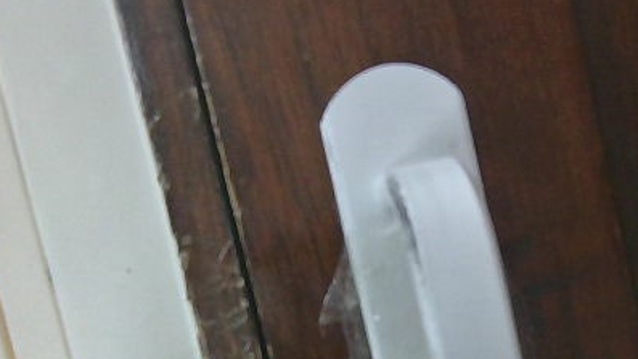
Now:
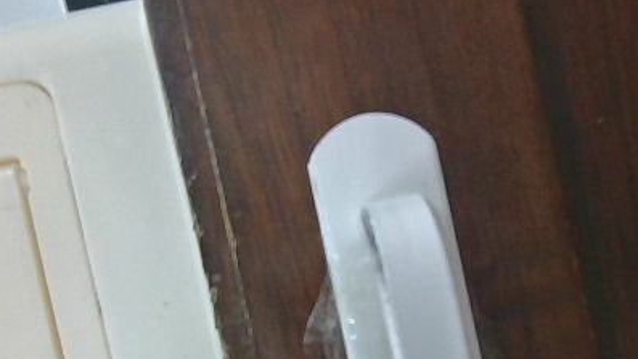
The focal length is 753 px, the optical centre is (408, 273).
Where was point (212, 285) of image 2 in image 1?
[182, 249]
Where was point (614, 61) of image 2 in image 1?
out of view
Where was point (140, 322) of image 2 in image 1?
[98, 293]
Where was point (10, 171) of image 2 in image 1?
out of view
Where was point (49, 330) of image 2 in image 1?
out of view
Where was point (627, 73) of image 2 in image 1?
out of view
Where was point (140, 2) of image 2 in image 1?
out of view
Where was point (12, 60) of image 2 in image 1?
out of view
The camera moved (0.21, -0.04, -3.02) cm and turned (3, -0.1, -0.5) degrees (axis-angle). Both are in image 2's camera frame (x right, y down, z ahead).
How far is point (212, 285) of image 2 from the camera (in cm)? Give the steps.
In image 1: (182, 249)
Lens distortion: small
Corrected for the turn = (182, 249) rotated by (-3, 0.1, 0.5) degrees = (184, 286)
Shift in x = 184 - 212 = -28 px
Pixels from centre = 184 - 408 = -224 px
Depth = (focal length × move right - pixels from centre × move ahead) / shift = (753 × 0.21 - (-224) × (-3.02)) / (-28) = (158.13 - 676.48) / (-28) = -518.35 / (-28) = 18.5 cm
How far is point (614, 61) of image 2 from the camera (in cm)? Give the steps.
In image 1: out of view, so can't triangulate
Estimated depth ≈ 19.8 cm
